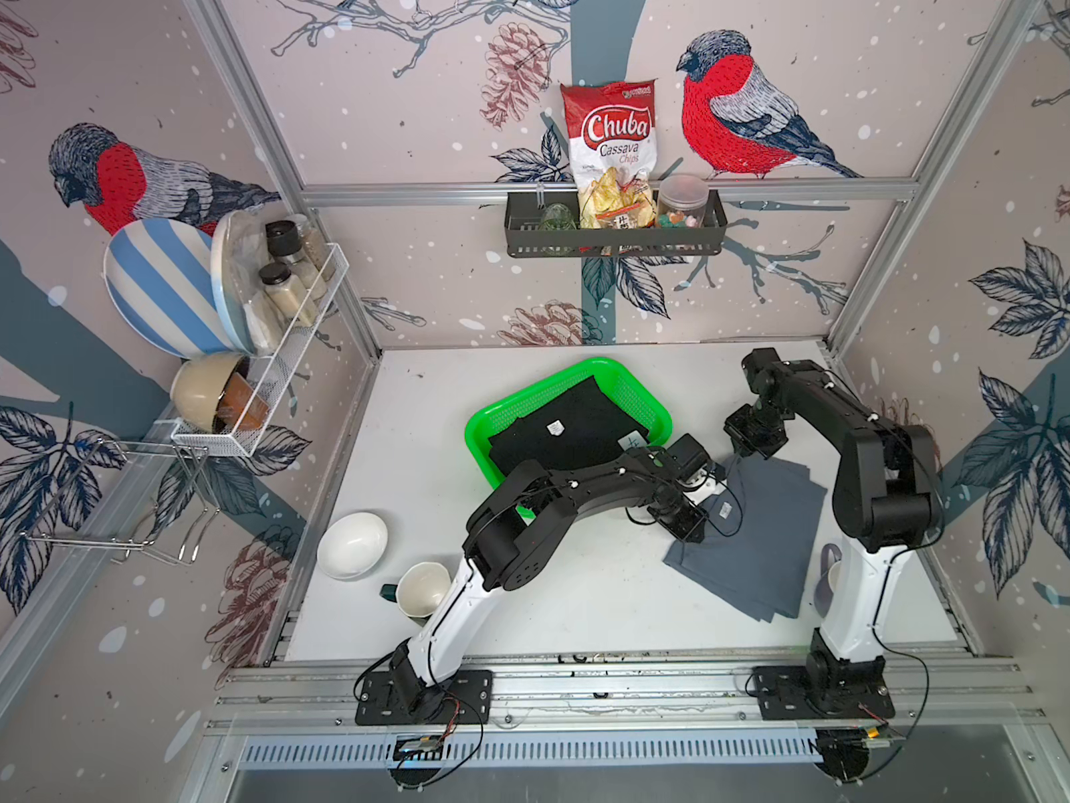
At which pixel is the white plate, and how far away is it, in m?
(239, 240), 0.684 m
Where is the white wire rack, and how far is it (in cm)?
(311, 302), 82.4 cm
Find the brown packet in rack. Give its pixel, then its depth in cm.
(245, 409), 65.6 cm
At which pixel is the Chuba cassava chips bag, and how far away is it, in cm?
(614, 141), 80.7 cm
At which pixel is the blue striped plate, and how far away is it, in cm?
(159, 274), 65.6 cm
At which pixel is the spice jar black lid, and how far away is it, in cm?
(283, 236), 79.9 cm
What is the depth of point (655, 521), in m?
0.84
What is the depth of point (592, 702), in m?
0.75
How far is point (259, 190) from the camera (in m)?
0.87
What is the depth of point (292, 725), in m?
0.73
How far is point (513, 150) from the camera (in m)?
0.92
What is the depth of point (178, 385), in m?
0.61
